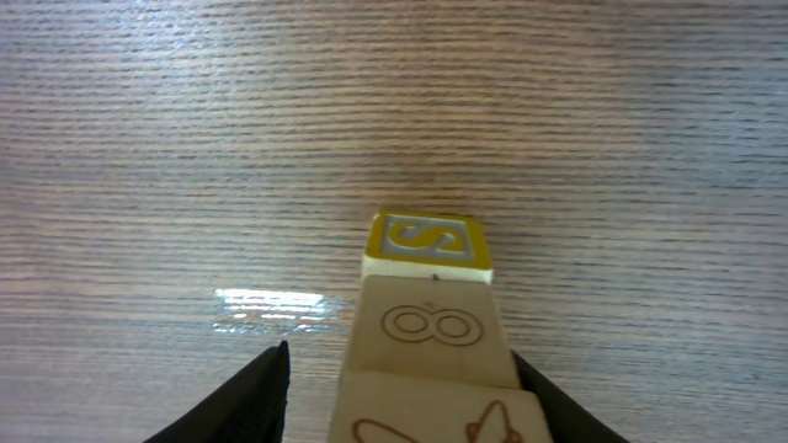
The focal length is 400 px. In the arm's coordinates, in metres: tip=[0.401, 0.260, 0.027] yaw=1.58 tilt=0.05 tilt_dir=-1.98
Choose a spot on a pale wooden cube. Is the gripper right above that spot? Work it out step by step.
Pale wooden cube: pixel (395, 407)
Where the gripper would land: (396, 283)
Offset right in the image: about 0.002 m
Offset up in the image: about 0.020 m (as if seen from straight overhead; perspective puts the point's pixel below the landing spot)
Image right, in the arm's axes = (cos(yaw), sin(yaw)) = (cos(1.58), sin(1.58)) = (-0.009, 1.000)
Image up, in the arm's axes = (-sin(yaw), cos(yaw)) = (-1.000, -0.009)
Move = offset right * image right + offset up * image up = 0.002 * (-0.009, 1.000) + 0.020 * (-1.000, -0.009) = (-0.020, 0.002) m
Goal = tip + move = (0.401, 0.260) + (-0.020, 0.002) = (0.381, 0.262) m
Length of the move = sqrt((-0.020)^2 + 0.002^2) = 0.02010 m
Lined up (within 0.02 m)? 0.02010 >= 0.02, so no
